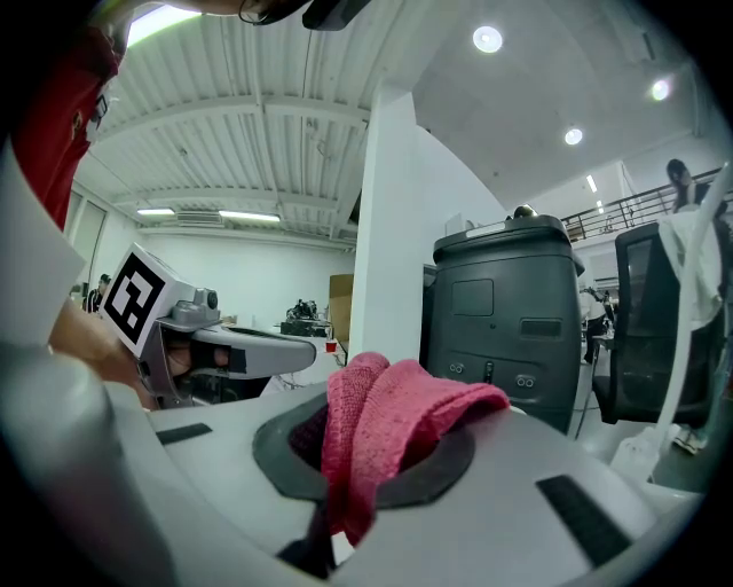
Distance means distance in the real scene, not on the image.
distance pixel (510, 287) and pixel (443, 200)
2.04 m
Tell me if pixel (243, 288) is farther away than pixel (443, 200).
yes
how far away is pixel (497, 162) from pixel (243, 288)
7.55 m
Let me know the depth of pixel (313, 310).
2.70 m
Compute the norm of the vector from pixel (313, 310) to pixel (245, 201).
2.48 m
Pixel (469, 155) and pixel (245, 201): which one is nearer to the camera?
pixel (245, 201)
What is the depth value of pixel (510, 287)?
0.46 m
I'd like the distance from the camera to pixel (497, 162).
3.54 m
